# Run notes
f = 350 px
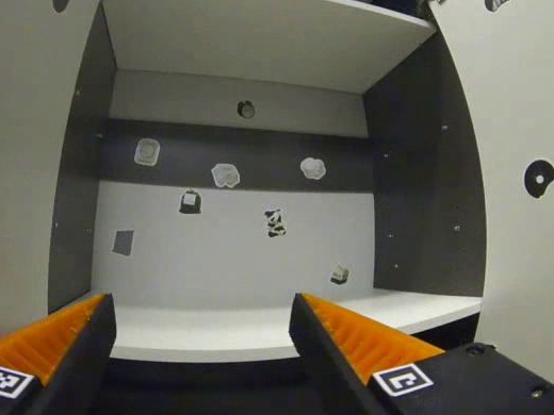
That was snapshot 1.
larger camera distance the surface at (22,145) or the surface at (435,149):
The surface at (435,149)
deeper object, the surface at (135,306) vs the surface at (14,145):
The surface at (135,306)
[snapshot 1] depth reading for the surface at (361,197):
61.4 centimeters
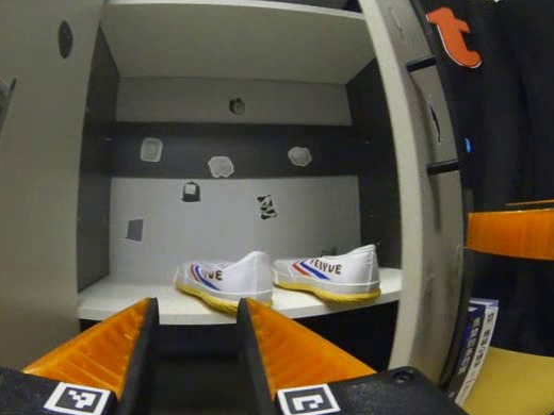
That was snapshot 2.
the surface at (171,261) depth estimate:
58.4 centimeters
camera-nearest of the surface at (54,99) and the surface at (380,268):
The surface at (54,99)
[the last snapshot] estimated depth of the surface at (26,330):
18.5 centimeters
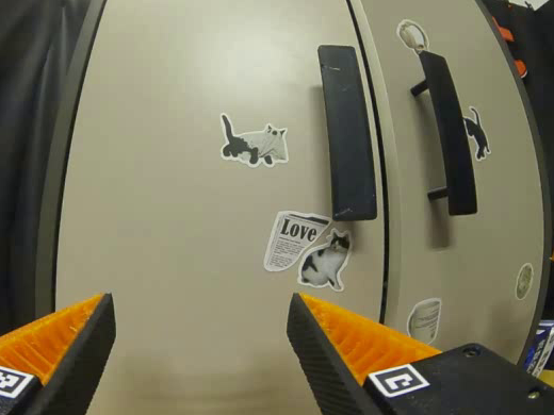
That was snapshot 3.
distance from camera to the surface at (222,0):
26.7 centimeters
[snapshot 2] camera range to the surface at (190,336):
59.4 centimeters
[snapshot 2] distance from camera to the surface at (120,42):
44.4 centimeters
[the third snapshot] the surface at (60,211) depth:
21.8 centimeters
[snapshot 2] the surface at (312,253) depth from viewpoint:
66.0 centimeters
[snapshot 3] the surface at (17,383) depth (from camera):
6.1 centimeters
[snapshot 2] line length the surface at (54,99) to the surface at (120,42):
29.7 centimeters
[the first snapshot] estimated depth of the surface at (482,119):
35.9 centimeters
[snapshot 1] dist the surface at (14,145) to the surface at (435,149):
49.7 centimeters
